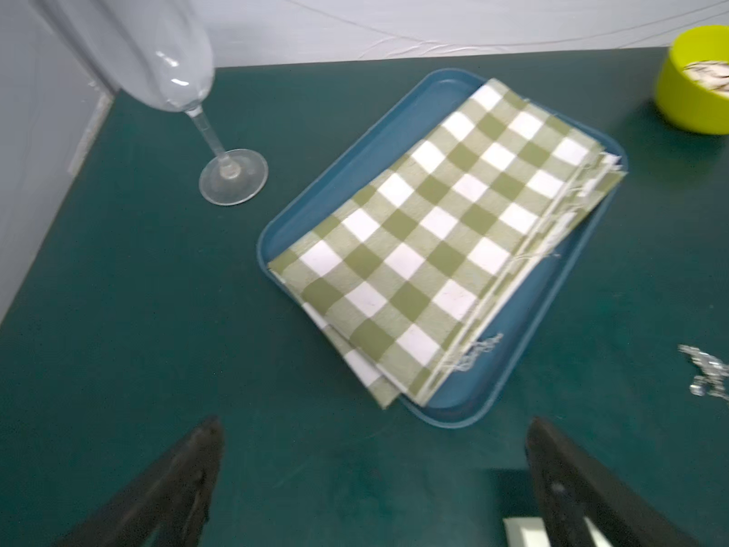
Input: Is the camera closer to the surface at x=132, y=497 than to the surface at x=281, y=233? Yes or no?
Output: yes
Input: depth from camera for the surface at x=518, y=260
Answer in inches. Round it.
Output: about 10 inches
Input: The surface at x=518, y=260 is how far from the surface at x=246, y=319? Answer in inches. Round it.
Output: about 9 inches
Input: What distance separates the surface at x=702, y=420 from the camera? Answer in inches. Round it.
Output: about 8 inches
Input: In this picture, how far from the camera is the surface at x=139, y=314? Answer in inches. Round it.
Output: about 11 inches
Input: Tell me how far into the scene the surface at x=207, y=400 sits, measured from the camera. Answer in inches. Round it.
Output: about 9 inches
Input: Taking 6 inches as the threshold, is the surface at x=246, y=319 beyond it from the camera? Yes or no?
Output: yes
